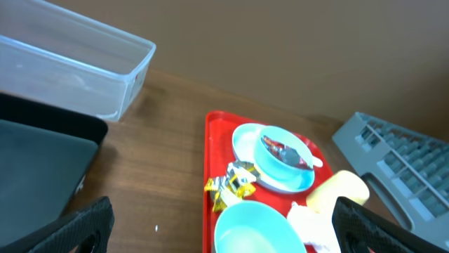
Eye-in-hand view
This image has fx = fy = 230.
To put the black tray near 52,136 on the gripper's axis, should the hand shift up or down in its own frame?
Down.

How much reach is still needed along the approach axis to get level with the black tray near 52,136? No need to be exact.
Roughly 21cm.

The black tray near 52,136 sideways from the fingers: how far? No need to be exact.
Left 24cm.

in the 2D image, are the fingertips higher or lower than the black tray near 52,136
Lower.

